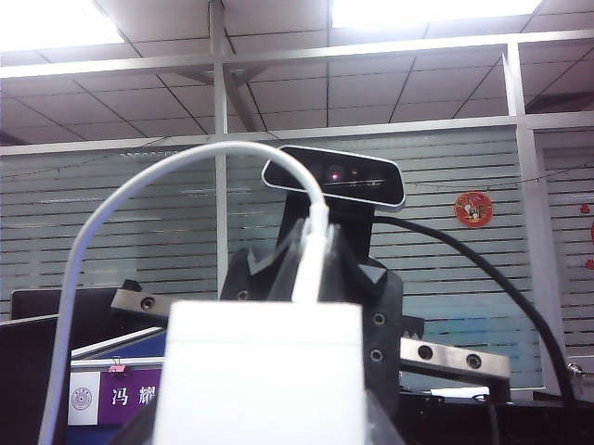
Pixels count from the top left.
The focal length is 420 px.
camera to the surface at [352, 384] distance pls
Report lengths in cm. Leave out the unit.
8.4
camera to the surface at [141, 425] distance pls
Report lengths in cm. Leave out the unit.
8.2
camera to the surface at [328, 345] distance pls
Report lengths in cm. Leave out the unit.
8.7
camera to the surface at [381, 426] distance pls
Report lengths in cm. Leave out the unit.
8.2
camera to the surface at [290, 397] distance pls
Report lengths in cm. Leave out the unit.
8.3
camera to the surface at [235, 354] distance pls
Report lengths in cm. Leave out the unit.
8.5
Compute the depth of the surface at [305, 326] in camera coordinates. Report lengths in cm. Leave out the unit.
8.8
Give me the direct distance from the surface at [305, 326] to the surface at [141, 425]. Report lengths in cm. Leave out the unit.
3.7
